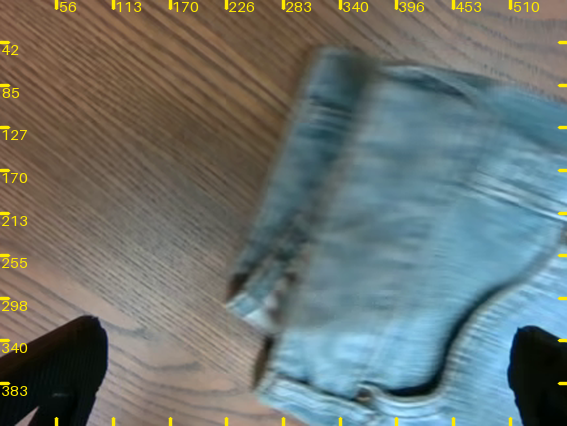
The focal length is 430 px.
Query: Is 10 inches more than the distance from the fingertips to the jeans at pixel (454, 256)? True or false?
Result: True.
